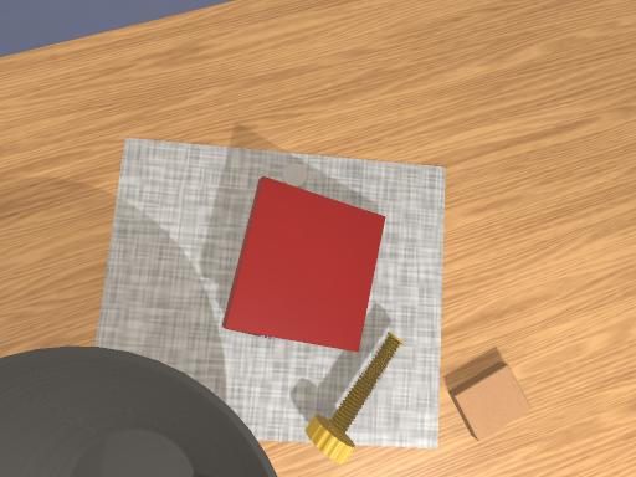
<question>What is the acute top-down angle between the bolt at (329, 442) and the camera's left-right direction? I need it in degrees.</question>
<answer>~54°.</answer>
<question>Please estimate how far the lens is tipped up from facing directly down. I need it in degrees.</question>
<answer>~9°.</answer>
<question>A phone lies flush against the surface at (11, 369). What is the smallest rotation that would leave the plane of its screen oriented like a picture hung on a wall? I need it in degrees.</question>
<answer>~21°.</answer>
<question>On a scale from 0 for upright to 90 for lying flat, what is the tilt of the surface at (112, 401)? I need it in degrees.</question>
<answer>~43°.</answer>
